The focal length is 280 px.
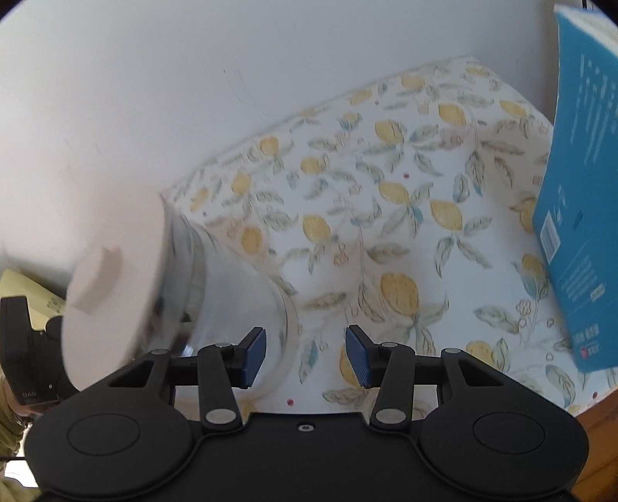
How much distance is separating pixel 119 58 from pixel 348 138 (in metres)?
0.375

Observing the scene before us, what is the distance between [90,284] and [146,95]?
367mm

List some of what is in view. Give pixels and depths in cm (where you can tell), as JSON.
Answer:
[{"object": "container", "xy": [240, 294]}, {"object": "lemon-print tablecloth", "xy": [406, 185], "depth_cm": 29.6}, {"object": "blue box", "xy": [579, 185]}]

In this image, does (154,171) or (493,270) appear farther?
(154,171)

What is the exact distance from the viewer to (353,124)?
1.202 ft

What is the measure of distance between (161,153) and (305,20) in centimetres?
33.8

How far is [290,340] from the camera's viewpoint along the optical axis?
0.284m

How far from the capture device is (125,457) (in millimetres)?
38

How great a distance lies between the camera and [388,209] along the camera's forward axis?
0.294m

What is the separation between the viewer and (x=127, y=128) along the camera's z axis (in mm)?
388

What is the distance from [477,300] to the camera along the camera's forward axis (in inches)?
8.65

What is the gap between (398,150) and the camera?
319mm

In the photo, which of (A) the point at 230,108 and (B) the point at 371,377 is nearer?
(B) the point at 371,377

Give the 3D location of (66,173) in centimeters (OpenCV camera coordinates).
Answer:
(-49.4, -19.5, 41.6)

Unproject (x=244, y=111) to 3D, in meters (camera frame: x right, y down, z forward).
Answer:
(-0.101, -0.258, 0.419)

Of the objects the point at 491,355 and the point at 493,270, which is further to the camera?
the point at 493,270

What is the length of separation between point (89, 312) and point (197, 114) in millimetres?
381

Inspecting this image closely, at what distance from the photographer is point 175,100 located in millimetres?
371
